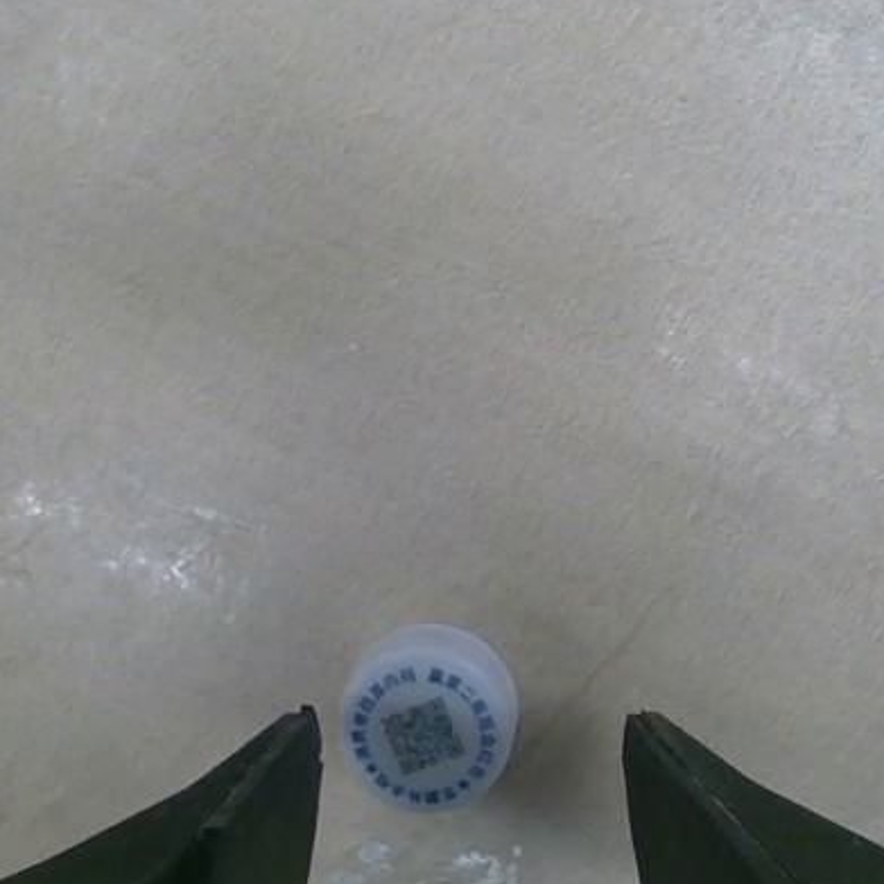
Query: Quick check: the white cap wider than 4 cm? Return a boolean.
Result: False
